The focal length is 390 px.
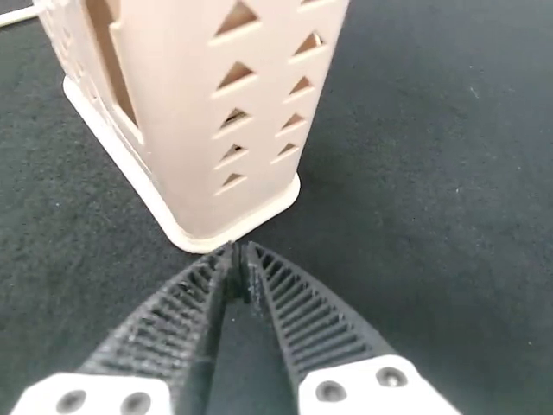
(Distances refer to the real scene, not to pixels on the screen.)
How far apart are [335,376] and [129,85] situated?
8.8cm

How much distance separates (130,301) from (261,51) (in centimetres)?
11.1

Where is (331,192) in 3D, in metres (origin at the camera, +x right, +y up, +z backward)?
(0.030, 0.005, -0.196)

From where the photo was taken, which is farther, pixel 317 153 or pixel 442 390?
pixel 317 153

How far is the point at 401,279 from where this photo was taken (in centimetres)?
17.6

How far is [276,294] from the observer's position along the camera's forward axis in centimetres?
10.8

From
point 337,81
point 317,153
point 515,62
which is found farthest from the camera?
point 515,62

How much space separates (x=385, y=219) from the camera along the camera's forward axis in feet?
0.629

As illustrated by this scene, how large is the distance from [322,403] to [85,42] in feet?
0.396

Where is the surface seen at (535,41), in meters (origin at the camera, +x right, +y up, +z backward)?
(0.195, 0.118, -0.289)

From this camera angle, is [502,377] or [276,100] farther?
[502,377]

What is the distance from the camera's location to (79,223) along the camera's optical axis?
0.173 metres

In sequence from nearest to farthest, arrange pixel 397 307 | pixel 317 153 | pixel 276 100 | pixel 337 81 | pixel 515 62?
pixel 276 100 → pixel 397 307 → pixel 317 153 → pixel 337 81 → pixel 515 62

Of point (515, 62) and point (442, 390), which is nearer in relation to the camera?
point (442, 390)

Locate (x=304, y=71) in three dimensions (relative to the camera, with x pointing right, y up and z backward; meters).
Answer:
(0.010, 0.040, -0.119)

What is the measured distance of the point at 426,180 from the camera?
20.7 cm

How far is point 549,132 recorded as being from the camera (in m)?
0.238

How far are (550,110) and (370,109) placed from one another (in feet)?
0.398

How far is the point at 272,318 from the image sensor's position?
3.94 inches

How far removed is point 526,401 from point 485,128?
0.484 feet

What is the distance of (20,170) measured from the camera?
183 mm

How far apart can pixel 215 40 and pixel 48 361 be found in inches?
5.07

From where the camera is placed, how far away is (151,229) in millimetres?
176
